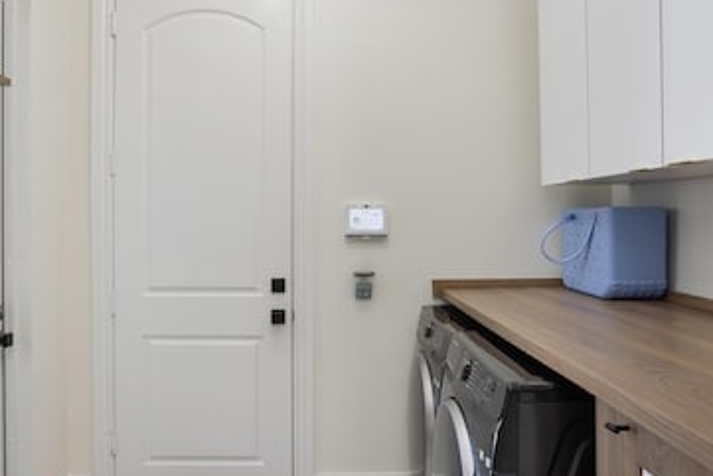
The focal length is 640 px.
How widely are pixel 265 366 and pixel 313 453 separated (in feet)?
1.38

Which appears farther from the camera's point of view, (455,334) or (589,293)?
(589,293)

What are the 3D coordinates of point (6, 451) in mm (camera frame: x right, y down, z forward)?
(-1281, 779, 2313)

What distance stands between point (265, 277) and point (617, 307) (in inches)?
54.2

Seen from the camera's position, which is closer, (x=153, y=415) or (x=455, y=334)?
(x=455, y=334)

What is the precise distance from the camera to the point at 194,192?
2688 millimetres

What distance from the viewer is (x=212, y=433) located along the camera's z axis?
270 cm

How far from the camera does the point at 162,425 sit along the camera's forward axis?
2697 mm

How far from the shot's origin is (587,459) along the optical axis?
1.29 m

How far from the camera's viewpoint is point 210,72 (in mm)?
2690

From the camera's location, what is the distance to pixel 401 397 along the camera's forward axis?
108 inches

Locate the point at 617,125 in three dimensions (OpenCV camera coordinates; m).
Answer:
(0.76, -0.33, 1.88)

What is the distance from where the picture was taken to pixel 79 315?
2676 mm

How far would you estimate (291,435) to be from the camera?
8.94ft

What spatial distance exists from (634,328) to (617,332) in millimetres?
91

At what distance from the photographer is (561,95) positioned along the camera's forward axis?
232 cm

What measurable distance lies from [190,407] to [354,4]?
1.85 metres

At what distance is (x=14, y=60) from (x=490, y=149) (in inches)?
74.8

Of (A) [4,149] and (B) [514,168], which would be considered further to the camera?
(B) [514,168]

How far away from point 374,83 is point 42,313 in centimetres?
161

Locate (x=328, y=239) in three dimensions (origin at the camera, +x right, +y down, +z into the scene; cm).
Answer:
(-12, 1, 272)
